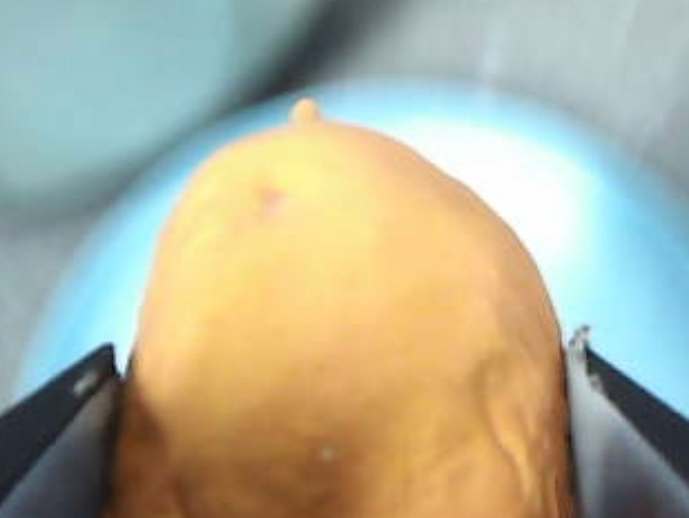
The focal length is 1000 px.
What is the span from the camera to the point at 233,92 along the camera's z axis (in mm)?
292

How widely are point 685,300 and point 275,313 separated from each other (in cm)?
18.7

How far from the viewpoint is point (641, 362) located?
0.267 m

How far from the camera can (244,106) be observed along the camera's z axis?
0.303 meters

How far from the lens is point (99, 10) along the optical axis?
0.226 metres

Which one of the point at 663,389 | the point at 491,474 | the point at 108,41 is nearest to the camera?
the point at 491,474

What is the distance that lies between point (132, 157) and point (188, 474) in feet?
0.640

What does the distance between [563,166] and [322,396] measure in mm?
187

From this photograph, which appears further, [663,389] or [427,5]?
[427,5]

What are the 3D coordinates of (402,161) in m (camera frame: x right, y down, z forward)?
(0.007, -0.012, 0.123)

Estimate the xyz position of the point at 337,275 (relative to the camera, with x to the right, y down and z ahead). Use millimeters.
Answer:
(-1, 2, 109)

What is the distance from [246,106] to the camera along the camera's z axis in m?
0.304

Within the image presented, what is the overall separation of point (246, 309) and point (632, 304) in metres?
0.185

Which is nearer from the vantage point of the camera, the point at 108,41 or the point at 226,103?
the point at 108,41

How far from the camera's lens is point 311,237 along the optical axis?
11.1 centimetres

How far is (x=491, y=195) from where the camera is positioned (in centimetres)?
28.4

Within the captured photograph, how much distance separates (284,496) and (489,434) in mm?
22

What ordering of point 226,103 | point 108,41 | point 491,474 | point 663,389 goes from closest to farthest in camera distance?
point 491,474
point 108,41
point 663,389
point 226,103

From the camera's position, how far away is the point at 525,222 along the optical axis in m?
0.280

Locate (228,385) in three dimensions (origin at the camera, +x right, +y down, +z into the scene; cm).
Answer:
(-1.2, 1.3, 10.6)

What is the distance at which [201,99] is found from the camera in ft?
0.924

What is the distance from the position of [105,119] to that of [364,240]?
16.9 centimetres

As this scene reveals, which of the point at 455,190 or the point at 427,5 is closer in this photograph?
the point at 455,190
